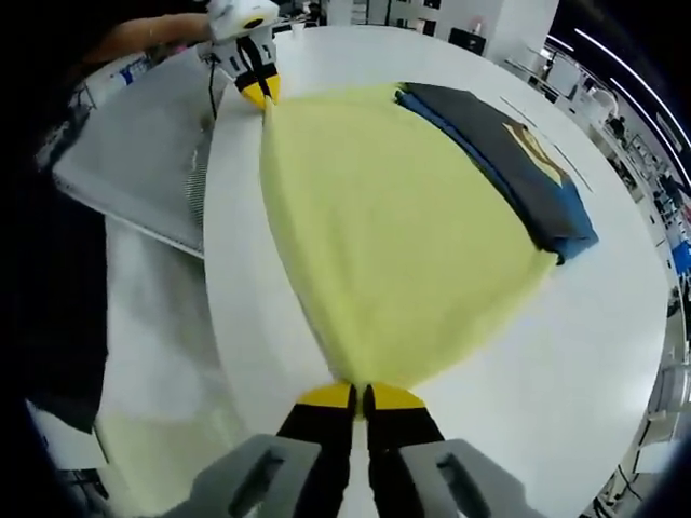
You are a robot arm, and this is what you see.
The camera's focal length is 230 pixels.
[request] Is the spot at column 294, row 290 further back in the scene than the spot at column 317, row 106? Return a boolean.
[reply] False
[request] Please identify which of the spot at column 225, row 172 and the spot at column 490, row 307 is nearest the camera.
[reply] spot at column 490, row 307
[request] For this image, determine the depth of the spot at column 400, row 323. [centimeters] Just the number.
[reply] 12.6
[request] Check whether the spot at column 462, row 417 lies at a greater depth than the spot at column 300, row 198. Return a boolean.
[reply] False
